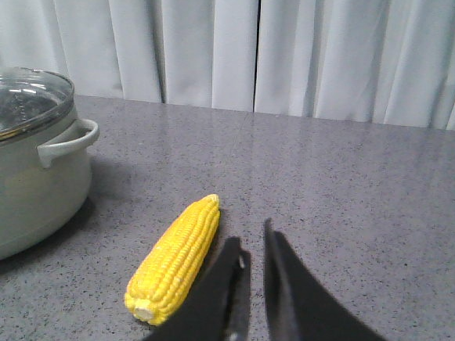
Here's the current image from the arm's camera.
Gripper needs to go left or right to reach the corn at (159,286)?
left
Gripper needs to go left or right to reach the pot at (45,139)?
left
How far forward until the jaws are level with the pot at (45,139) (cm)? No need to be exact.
26
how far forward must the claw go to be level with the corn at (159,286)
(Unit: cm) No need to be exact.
17
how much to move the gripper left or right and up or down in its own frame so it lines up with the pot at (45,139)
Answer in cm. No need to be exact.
20 left and 4 down
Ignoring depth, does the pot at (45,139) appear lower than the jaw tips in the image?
no
